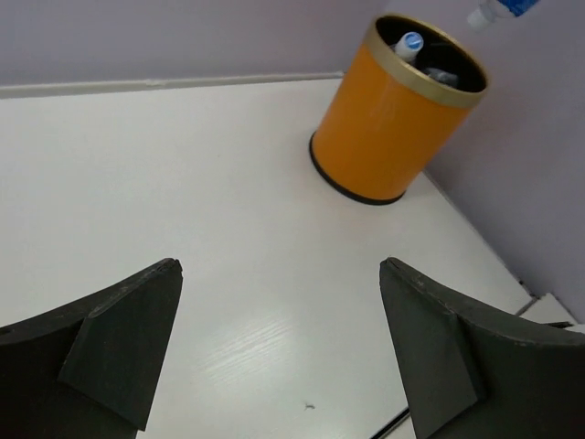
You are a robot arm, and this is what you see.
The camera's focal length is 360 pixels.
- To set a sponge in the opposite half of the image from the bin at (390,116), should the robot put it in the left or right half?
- left
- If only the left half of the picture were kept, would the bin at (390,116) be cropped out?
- yes
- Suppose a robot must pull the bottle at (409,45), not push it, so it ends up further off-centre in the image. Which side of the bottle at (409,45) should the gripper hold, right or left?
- right
